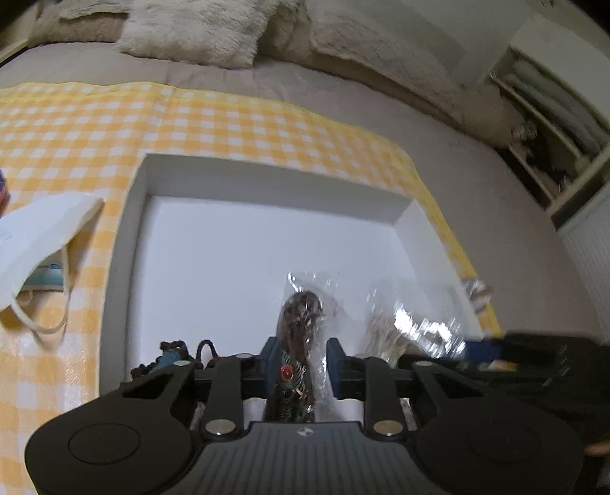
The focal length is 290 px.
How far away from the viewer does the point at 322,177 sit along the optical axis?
0.28 metres

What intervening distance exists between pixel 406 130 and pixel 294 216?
0.56 m

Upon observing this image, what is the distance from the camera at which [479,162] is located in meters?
0.83

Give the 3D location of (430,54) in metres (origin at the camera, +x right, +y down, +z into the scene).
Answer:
(0.546, -0.973, 0.853)

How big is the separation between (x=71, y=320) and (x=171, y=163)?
0.16 meters

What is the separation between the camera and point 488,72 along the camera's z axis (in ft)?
3.33

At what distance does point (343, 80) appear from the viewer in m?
0.72

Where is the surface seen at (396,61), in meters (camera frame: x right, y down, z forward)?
(0.305, -0.722, 0.705)

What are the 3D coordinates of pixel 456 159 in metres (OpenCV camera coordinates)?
(0.456, -0.359, 0.714)

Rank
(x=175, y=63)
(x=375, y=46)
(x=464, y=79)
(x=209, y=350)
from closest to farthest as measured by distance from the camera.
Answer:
(x=209, y=350) → (x=175, y=63) → (x=375, y=46) → (x=464, y=79)

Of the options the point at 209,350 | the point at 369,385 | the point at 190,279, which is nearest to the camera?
the point at 369,385

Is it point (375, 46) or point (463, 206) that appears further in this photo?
point (375, 46)

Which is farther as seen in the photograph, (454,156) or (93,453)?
(454,156)

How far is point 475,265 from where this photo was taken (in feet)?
1.39

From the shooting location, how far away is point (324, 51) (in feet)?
2.06

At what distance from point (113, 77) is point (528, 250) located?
3.417ft

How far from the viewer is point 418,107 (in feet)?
2.80

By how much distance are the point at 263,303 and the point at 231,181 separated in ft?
0.41

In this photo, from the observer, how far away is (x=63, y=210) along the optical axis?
0.588 feet

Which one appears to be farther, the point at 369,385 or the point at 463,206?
the point at 463,206

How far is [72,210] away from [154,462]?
0.788ft

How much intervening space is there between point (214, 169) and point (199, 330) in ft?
0.48

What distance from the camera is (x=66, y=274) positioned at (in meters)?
0.16
